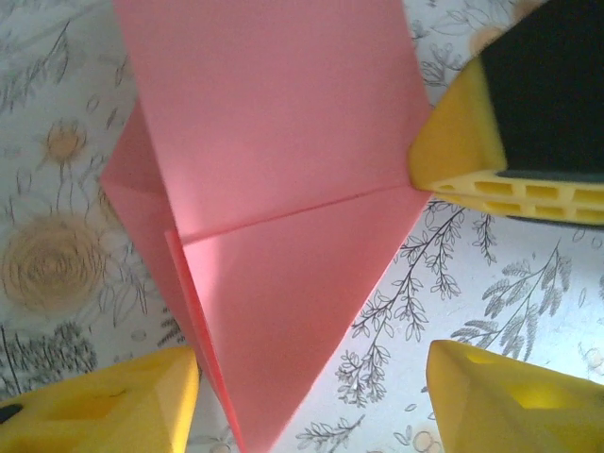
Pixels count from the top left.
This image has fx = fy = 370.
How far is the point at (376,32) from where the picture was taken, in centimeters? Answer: 12.8 centimeters
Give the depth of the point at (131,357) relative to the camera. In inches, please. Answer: 5.9 inches
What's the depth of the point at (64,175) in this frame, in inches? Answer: 6.4 inches
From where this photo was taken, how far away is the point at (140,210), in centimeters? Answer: 16.0 centimeters
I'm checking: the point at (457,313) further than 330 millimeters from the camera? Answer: No
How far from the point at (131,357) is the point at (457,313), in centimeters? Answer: 14.8 centimeters
